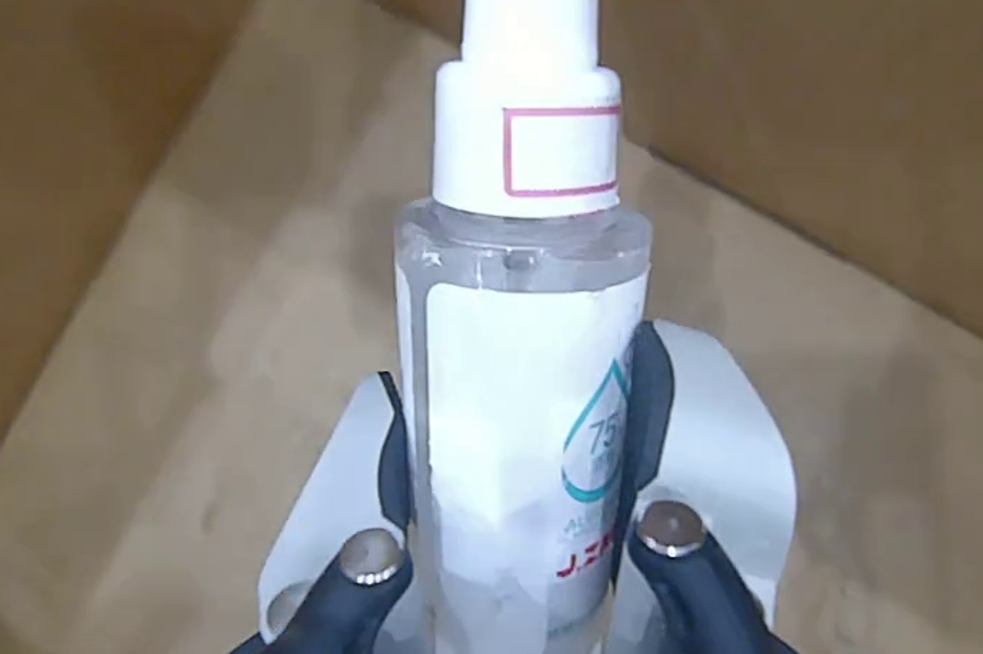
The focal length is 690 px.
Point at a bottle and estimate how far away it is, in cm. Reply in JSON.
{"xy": [522, 262], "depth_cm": 8.6}
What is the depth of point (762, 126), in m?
0.140
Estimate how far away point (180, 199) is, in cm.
18.3
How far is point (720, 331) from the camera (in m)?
0.173
